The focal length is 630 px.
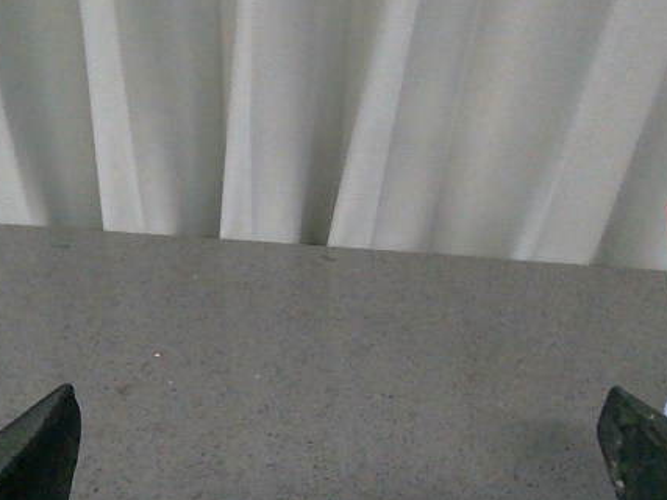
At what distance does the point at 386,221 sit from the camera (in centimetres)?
68.5

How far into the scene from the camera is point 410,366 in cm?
52.4

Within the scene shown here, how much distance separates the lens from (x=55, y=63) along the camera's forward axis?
59.9 centimetres

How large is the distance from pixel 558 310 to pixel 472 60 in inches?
9.92

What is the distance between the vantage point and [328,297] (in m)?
0.60

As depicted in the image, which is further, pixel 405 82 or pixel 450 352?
pixel 405 82

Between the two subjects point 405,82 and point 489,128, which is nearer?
point 405,82

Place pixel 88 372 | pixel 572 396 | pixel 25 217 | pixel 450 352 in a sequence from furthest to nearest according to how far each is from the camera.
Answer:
pixel 25 217 > pixel 450 352 > pixel 572 396 > pixel 88 372

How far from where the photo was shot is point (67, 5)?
562 mm

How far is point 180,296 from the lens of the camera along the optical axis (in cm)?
58.1

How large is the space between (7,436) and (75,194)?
661mm

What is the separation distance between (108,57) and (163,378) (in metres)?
0.29

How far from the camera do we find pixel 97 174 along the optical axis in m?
0.66

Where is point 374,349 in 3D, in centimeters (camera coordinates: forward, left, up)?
(53.8, -3.4, -8.5)

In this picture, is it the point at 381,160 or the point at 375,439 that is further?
the point at 381,160

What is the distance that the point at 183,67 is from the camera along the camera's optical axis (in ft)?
1.99

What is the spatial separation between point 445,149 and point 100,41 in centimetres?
34.7

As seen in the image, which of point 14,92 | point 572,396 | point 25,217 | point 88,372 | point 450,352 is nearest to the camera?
point 88,372

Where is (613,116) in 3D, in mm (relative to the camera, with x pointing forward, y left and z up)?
(619, -263, 126)

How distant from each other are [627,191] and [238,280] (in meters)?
0.42

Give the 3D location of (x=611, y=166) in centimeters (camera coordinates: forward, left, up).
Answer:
(65.0, -27.5, 8.2)

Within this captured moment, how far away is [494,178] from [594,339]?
194 mm

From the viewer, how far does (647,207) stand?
70.3cm
